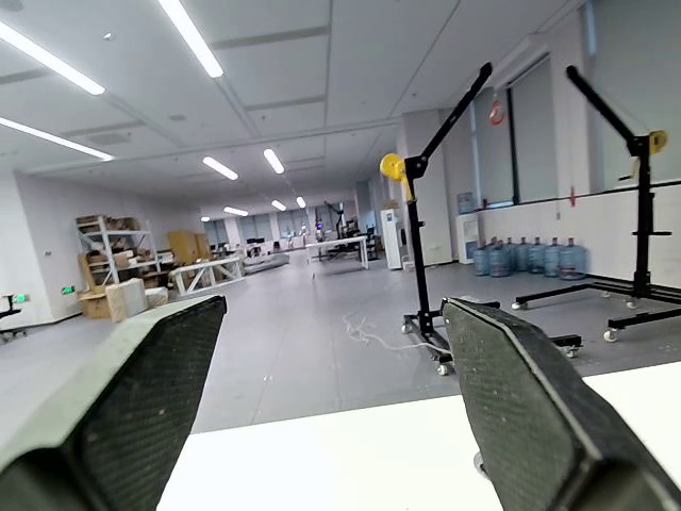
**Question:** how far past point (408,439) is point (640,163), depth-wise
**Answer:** Around 51.8 inches deeper.

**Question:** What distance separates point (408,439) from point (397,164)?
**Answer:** Approximately 55.8 inches.

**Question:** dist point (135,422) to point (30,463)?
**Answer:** Roughly 0.7 inches.

